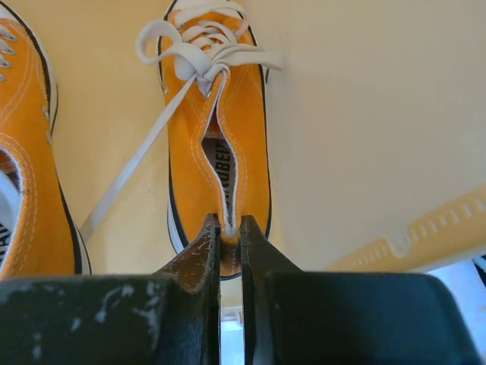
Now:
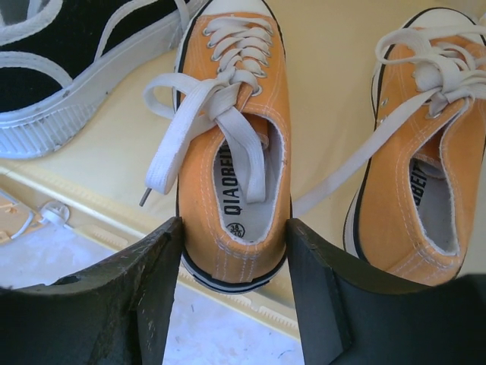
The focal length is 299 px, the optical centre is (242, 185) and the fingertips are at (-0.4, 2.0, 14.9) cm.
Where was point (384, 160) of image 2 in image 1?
[180, 151]
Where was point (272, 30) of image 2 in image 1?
[13, 34]
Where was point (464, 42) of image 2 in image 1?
[221, 17]
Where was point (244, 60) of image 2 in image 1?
out of view
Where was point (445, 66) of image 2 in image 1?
[190, 53]
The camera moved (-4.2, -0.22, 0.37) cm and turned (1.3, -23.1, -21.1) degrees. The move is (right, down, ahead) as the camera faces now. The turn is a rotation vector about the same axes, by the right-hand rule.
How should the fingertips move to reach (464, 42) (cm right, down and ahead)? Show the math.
Same point in image 1: (221, 17)
Lens distortion: too large to triangulate
Depth ≈ 21.5 cm
Right of the camera ≈ 16.2 cm
Down from the camera ≈ -10.4 cm
From the fingertips = (right, down, depth) − fingertips = (16.2, -10.4, 21.5) − (-0.4, 2.0, 14.9) = (16.6, -12.4, 6.6) cm
Between the fingers? no
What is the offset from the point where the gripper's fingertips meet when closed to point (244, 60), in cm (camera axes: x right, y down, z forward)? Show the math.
Same point in image 1: out of view, so can't triangulate
Depth ≈ 18.1 cm
Right of the camera = (x − centre x) × depth ÷ focal length = (244 − 242) × 18.1 ÷ 299 = 0.1 cm
Down from the camera = (y − centre y) × depth ÷ focal length = (60 − 185) × 18.1 ÷ 299 = -7.6 cm
From the fingertips = (right, down, depth) − fingertips = (0.1, -7.6, 18.1) − (-0.4, 2.0, 14.9) = (0.5, -9.6, 3.2) cm
Between the fingers? no
